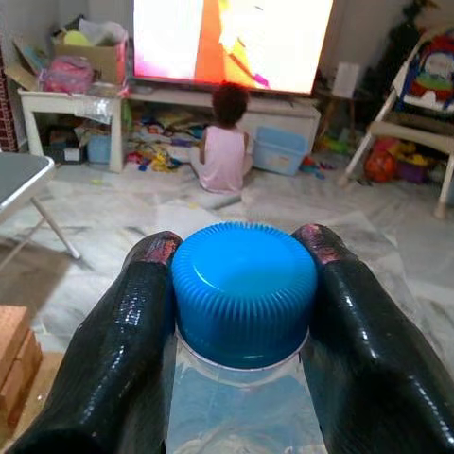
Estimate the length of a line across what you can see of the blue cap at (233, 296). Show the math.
Physical span ≈ 2.6 cm
Edge pixels: (175, 296), (313, 296)
Apparent span = 313 - 175 = 138 px
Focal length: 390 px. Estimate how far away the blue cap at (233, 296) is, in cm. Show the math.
Distance from the camera = focal length · physical span / apparent span = 390 · 2.6 / 138 = 7.3 cm
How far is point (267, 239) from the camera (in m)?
0.083
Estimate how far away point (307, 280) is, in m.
0.072
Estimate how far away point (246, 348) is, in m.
0.069
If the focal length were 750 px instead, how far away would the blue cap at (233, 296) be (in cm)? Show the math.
Distance from the camera = focal length · physical span / apparent span = 750 · 2.6 / 138 = 14.1 cm
